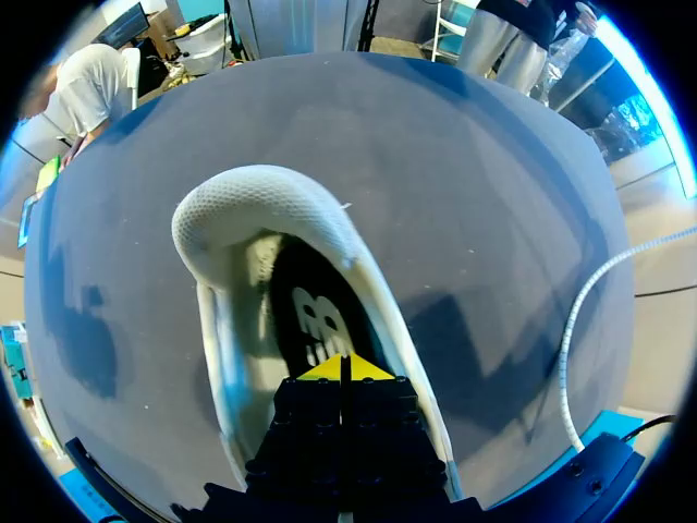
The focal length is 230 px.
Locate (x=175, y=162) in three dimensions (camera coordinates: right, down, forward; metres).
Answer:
(-0.170, -0.103, 0.164)

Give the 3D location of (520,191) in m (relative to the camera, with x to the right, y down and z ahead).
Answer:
(0.189, -0.083, 0.190)

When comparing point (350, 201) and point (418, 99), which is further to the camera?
point (418, 99)

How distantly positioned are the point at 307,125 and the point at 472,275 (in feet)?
0.63

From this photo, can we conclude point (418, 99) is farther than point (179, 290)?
Yes

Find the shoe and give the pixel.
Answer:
(256, 208)

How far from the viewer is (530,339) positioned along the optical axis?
167 mm

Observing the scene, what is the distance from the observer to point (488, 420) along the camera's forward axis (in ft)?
0.50

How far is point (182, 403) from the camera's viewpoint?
13.5 cm

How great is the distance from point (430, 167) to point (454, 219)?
52mm

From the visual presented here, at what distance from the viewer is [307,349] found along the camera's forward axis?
125 millimetres

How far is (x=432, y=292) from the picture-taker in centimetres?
16.6

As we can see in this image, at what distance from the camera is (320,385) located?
0.250 feet

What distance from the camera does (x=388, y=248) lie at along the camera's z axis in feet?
0.55

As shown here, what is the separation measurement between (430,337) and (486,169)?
0.17 metres

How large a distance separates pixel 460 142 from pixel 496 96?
0.545 ft

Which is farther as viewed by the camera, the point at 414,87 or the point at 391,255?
the point at 414,87

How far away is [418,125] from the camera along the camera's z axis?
7.42 inches

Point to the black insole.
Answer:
(310, 316)
